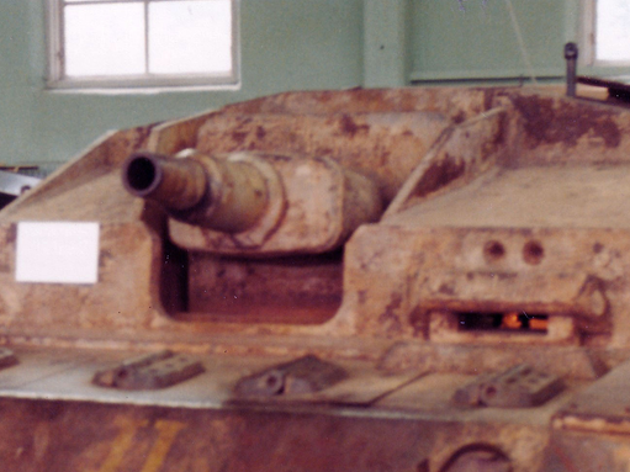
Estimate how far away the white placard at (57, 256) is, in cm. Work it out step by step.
Edges: (15, 252), (99, 252)
True span ≈ 23.9 cm
Span in pixels = 99 - 15 = 84 px
Focal length ≈ 1520 px
Depth = focal length · true span / span in pixels = 1520 · 23.9 / 84 = 432.5 cm
